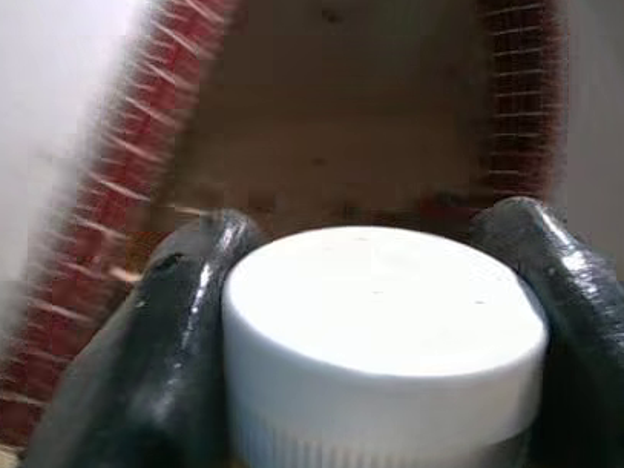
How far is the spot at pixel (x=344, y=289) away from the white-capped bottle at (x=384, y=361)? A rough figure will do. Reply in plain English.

They're about 14 millimeters apart.

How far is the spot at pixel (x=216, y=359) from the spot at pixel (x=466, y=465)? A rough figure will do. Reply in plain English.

Looks like 28 millimeters.

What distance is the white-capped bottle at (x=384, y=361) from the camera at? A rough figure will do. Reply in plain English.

The camera is 60 millimeters from the white-capped bottle at (x=384, y=361).

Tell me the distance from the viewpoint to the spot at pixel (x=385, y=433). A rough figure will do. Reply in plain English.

Looks like 60 millimeters.

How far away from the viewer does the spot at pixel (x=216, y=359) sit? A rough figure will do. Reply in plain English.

About 68 millimeters from the camera.

